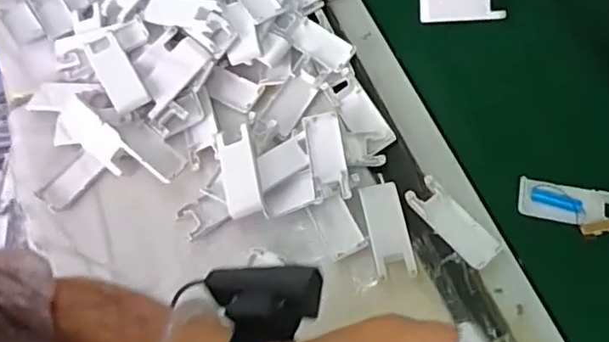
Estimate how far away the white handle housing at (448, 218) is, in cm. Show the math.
Opposite edges: (409, 190), (489, 264)
True size: about 11.2 cm
Size in pixels = sqrt((489 - 409)^2 + (264 - 190)^2) = 109 px
Focal length: about 600 px
Distance from the camera = focal length * true size / size in pixels = 600 * 11.2 / 109 = 61.7 cm
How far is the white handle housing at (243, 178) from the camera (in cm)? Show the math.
Opposite edges: (241, 126), (258, 214)
True size: about 9.7 cm
Size in pixels = sqrt((258 - 241)^2 + (214 - 126)^2) = 90 px
Distance from the camera = focal length * true size / size in pixels = 600 * 9.7 / 90 = 64.7 cm
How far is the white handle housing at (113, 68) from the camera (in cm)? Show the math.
Opposite edges: (95, 36), (137, 110)
True size: about 9.7 cm
Size in pixels = sqrt((137 - 95)^2 + (110 - 36)^2) = 85 px
Distance from the camera = focal length * true size / size in pixels = 600 * 9.7 / 85 = 68.5 cm
